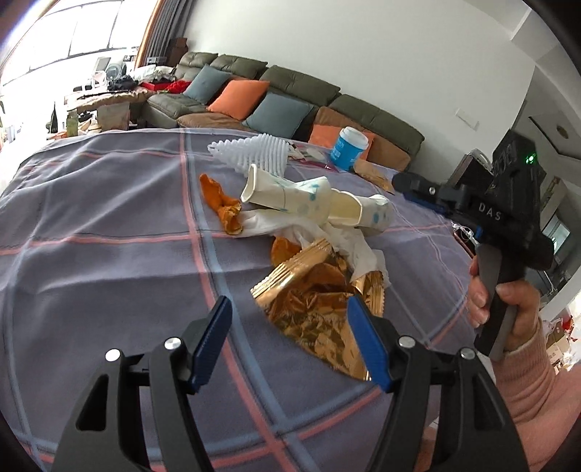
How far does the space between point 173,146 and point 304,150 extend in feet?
0.738

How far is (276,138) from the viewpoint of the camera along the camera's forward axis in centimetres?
30.3

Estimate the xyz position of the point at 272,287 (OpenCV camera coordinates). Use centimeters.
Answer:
(-1.1, 2.7, 13.2)

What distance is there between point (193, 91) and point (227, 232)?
217.9 cm

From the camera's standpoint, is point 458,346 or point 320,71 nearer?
point 458,346

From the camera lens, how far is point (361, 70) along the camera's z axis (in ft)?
4.258

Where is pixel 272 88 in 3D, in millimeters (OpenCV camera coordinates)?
(-153, -1229, 1492)

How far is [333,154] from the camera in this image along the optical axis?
1.334 ft

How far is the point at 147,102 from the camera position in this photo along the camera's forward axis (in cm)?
144.9

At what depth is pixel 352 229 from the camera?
0.201 m

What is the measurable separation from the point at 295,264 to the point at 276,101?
1.621m

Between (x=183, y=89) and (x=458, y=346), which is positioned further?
(x=183, y=89)

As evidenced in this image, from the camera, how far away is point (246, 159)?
24.7 centimetres

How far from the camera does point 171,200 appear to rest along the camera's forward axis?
178 millimetres

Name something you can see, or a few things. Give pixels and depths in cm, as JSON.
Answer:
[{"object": "gold foil plates", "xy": [316, 291], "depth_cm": 15.4}, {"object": "plaid tablecloth", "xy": [109, 225], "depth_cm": 13.1}]

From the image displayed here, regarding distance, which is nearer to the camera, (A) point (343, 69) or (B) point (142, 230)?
(B) point (142, 230)

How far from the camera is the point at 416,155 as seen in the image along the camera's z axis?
52.22 inches

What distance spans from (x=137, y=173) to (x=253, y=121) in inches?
57.99
